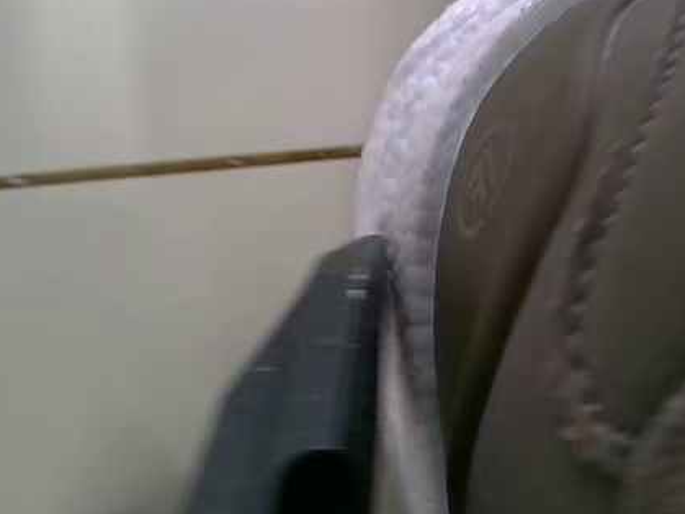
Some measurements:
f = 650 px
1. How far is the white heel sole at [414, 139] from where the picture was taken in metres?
Approximately 0.099 m
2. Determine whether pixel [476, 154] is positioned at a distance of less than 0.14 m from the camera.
Yes
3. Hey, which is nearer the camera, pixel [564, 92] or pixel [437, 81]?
Pixel [564, 92]
